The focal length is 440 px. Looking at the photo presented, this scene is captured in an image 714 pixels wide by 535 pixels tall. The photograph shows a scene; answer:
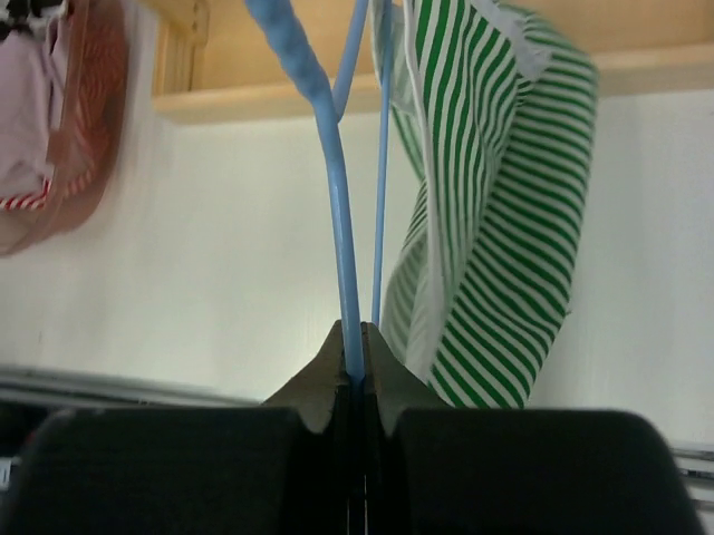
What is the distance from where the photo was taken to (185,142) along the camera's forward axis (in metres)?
0.534

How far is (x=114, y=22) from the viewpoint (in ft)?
1.724

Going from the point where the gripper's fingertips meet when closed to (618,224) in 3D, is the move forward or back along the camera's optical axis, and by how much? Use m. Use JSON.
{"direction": "forward", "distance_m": 0.247}

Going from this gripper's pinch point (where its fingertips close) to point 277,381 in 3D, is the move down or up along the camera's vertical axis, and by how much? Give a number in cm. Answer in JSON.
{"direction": "down", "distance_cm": 10.1}

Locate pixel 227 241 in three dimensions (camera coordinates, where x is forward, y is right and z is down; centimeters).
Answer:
(50.8, -15.7, -3.6)

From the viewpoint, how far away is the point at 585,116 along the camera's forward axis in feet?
1.155

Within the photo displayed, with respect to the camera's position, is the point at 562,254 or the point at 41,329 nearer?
the point at 562,254

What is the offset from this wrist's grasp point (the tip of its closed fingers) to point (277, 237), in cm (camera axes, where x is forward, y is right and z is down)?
(34.1, -9.3, -5.8)

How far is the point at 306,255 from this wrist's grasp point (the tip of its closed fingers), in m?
0.337

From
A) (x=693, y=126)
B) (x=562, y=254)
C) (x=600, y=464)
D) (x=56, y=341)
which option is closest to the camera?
(x=600, y=464)

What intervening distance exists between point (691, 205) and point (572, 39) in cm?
18.9

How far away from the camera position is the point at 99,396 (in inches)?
21.52

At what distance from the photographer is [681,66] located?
0.351m

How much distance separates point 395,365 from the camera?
0.101m

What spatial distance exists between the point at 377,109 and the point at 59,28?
0.340 meters

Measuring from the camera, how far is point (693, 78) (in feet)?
1.202

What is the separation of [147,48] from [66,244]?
280mm

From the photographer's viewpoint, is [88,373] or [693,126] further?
[88,373]

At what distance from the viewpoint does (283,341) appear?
1.575 ft

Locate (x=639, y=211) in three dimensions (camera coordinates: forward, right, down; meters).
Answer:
(0.392, 0.252, -0.055)

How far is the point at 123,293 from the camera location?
0.545m

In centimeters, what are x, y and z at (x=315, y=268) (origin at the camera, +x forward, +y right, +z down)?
(47.5, -5.0, -0.5)

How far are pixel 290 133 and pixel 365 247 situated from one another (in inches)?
6.31

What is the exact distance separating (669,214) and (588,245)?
7.2cm

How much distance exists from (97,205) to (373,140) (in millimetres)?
349

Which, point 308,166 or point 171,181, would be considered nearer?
point 308,166

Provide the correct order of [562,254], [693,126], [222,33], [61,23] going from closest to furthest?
[562,254]
[693,126]
[61,23]
[222,33]
